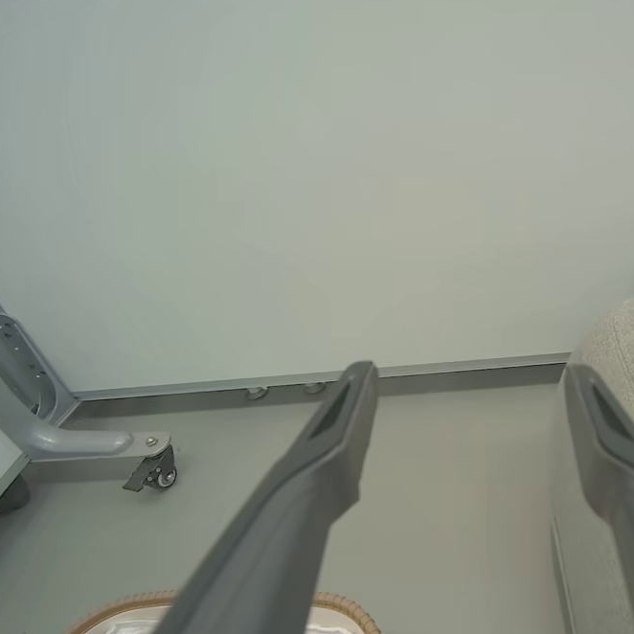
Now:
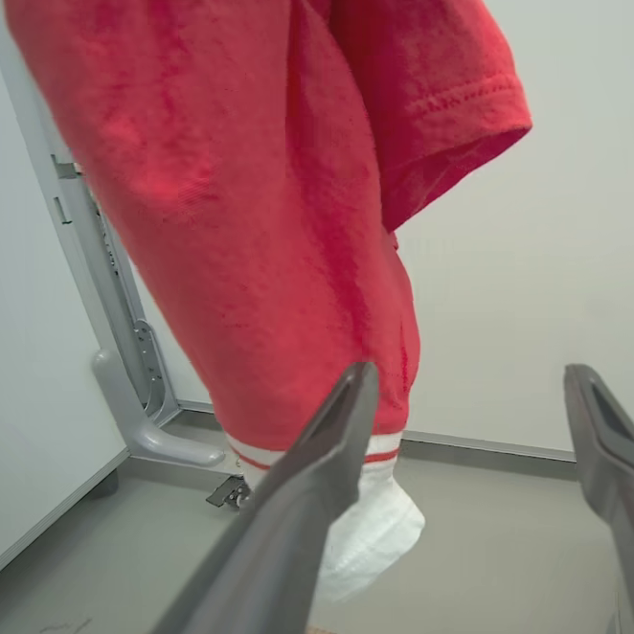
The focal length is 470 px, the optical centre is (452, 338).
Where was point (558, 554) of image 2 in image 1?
[497, 457]
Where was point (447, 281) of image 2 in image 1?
[325, 201]
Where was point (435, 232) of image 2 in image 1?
[296, 147]
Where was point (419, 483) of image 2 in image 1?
hidden
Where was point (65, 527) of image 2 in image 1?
out of view
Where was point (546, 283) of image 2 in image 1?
[431, 185]
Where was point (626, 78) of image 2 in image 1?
out of view
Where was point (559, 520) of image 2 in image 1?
[495, 425]
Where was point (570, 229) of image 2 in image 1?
[442, 118]
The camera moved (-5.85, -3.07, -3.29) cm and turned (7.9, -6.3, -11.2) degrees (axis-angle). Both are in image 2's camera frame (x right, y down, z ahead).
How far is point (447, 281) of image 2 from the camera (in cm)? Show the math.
Same point in image 1: (325, 201)
Lens distortion: small
Corrected for the turn = (325, 201) rotated by (-7.9, 6.3, 11.2) degrees = (403, 255)
Disparity in x = 403 − 447 = -44 px
Pixels from centre = 403 − 452 = -49 px
Depth = (focal length × move right − pixels from centre × move ahead) / disparity = (470 × (-5.85) − (-49) × (-3.29)) / (-44) = (-2749.5 − 161.21) / (-44) = -2910.71 / (-44) = 66.2 cm
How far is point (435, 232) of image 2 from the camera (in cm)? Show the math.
Same point in image 1: (296, 147)
Lens distortion: small
Corrected for the turn = (296, 147) rotated by (-7.9, 6.3, 11.2) degrees = (388, 203)
Disparity in x = 388 − 435 = -47 px
Pixels from centre = 388 − 452 = -64 px
Depth = (focal length × move right − pixels from centre × move ahead) / disparity = (470 × (-5.85) − (-64) × (-3.29)) / (-47) = (-2749.5 − 210.56) / (-47) = -2960.06 / (-47) = 63.0 cm
